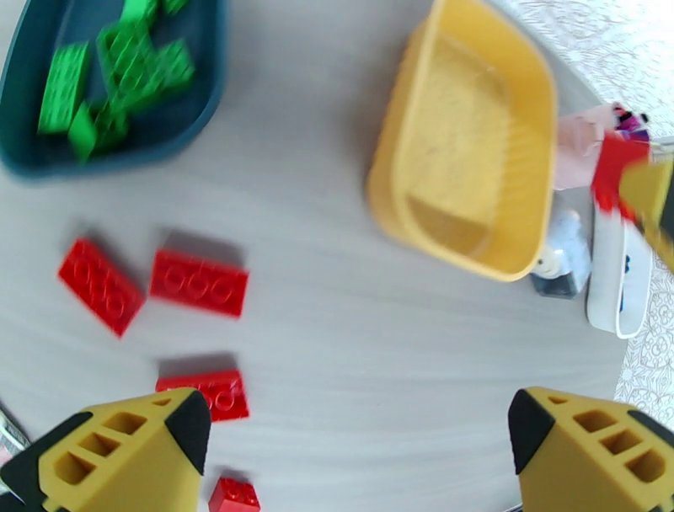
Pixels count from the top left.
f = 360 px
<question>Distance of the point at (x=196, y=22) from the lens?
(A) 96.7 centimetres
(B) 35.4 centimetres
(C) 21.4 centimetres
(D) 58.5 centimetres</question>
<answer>(C) 21.4 centimetres</answer>
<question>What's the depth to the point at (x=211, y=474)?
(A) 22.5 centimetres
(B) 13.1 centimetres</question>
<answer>(A) 22.5 centimetres</answer>
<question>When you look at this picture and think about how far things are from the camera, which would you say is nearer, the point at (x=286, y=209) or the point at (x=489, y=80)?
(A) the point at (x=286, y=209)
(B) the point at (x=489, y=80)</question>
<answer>(A) the point at (x=286, y=209)</answer>
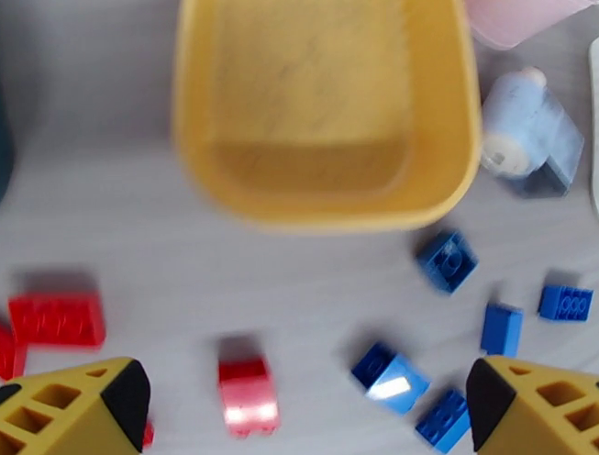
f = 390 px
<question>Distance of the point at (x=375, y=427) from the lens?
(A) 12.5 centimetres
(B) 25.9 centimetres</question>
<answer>(B) 25.9 centimetres</answer>
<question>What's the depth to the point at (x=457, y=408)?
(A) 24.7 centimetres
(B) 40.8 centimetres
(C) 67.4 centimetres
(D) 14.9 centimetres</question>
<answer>(A) 24.7 centimetres</answer>
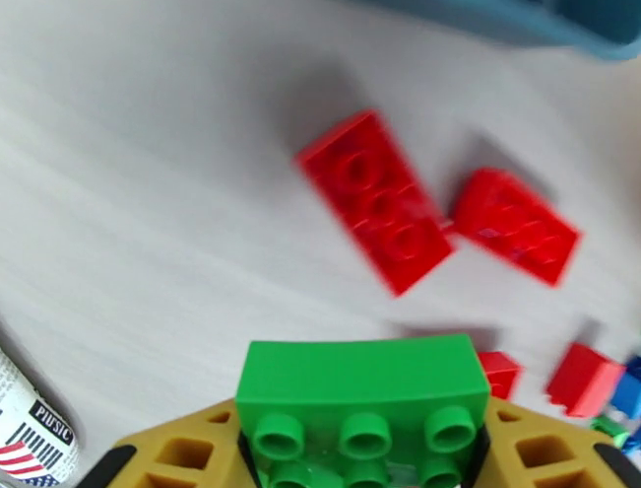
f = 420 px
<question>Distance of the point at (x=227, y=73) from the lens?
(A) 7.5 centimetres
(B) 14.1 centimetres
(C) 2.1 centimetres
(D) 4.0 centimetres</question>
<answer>(B) 14.1 centimetres</answer>
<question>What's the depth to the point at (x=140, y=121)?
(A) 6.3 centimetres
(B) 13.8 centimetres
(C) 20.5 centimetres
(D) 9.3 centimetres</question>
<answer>(B) 13.8 centimetres</answer>
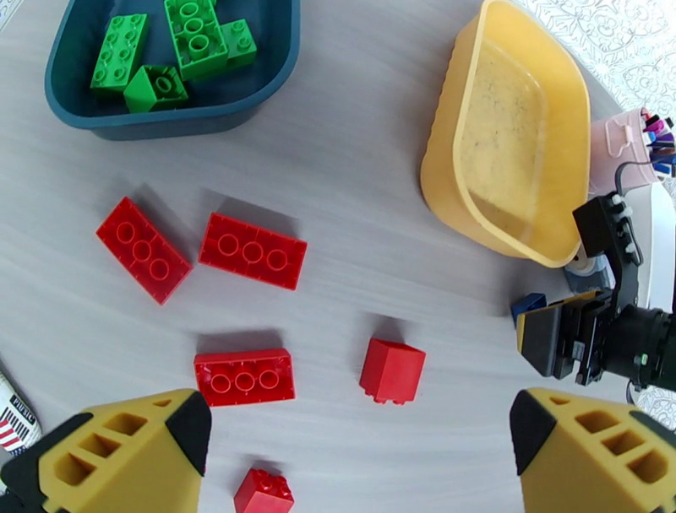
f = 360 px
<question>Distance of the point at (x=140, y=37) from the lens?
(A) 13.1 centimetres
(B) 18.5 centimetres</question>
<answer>(B) 18.5 centimetres</answer>
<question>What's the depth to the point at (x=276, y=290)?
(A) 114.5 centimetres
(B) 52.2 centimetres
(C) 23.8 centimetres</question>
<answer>(C) 23.8 centimetres</answer>
